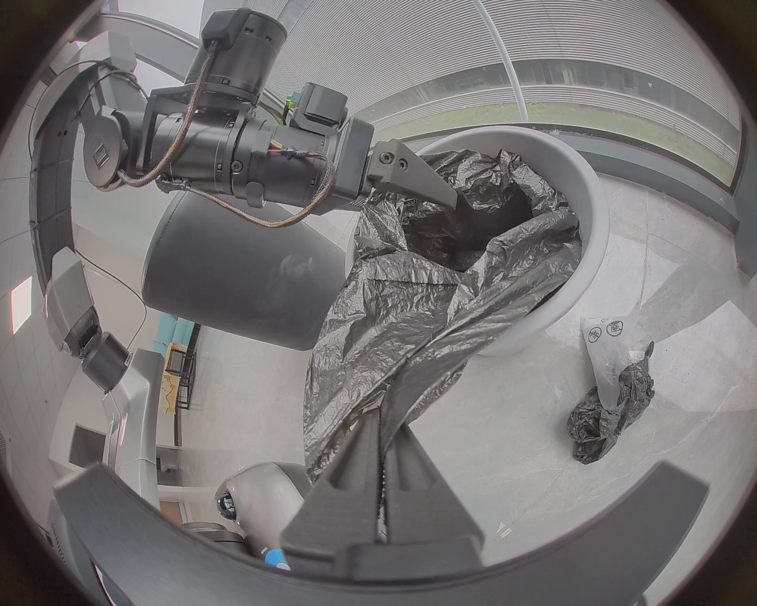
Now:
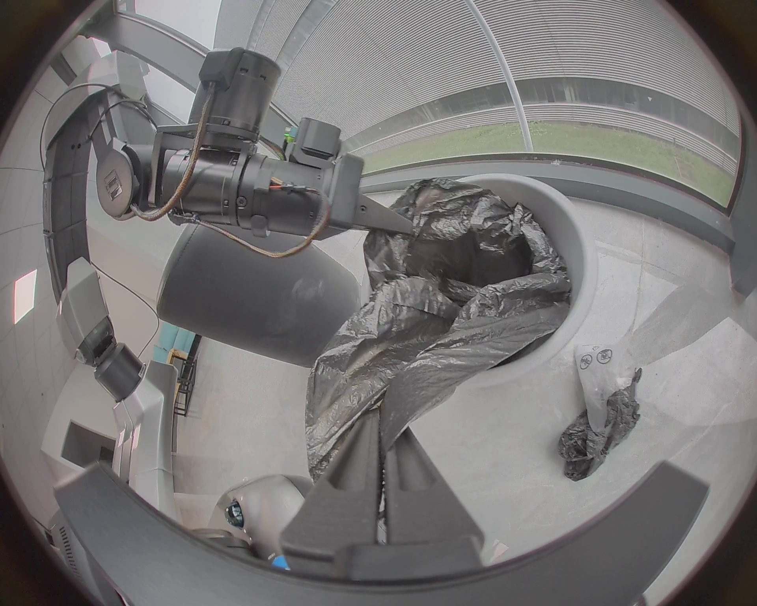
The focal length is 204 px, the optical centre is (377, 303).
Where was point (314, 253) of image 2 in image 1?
[304, 230]
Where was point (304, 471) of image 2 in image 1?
[300, 459]
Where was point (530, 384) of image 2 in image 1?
[535, 360]
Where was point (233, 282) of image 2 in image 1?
[217, 260]
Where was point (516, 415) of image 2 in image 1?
[521, 393]
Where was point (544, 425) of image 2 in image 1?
[551, 404]
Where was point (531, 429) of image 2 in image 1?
[537, 408]
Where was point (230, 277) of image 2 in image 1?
[214, 255]
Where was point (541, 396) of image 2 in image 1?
[547, 373]
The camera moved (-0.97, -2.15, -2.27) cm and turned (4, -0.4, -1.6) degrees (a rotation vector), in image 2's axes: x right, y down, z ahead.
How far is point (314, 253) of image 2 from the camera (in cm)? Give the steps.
Same point in image 1: (304, 230)
Lens distortion: small
Corrected for the turn = (304, 230) rotated by (-4, 0.4, 1.6) degrees = (309, 244)
Disparity in y = 244 − 253 = -9 px, too small to triangulate
Depth by eye ≈ 44.1 cm
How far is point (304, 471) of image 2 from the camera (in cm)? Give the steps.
Same point in image 1: (300, 459)
Lens distortion: too large to triangulate
Depth by eye ≈ 46.4 cm
